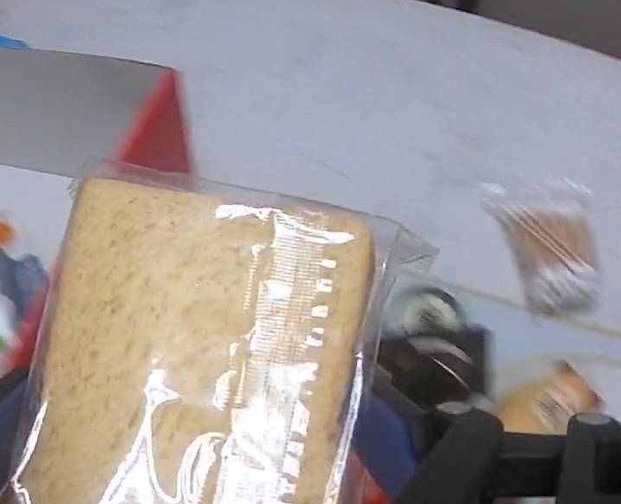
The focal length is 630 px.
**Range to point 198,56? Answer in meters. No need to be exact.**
About 0.51 m

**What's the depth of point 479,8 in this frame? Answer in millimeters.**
About 1205 mm

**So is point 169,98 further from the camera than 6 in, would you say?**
Yes

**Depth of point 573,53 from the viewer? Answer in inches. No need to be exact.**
About 21 in

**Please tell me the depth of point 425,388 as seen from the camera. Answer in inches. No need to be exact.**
About 12 in

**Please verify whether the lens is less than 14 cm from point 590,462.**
Yes

